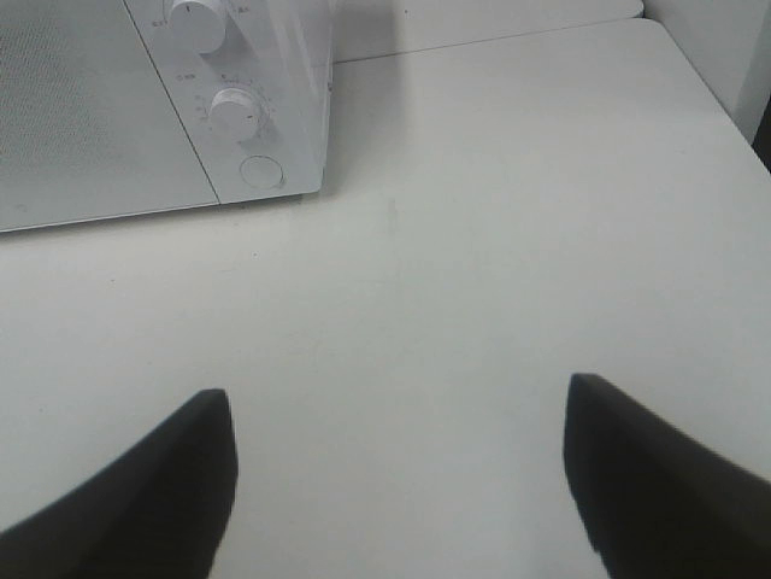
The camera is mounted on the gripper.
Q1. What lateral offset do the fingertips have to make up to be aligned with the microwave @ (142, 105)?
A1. 0.172 m to the left.

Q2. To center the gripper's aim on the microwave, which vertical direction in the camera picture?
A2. Up.

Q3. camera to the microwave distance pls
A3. 0.448 m.

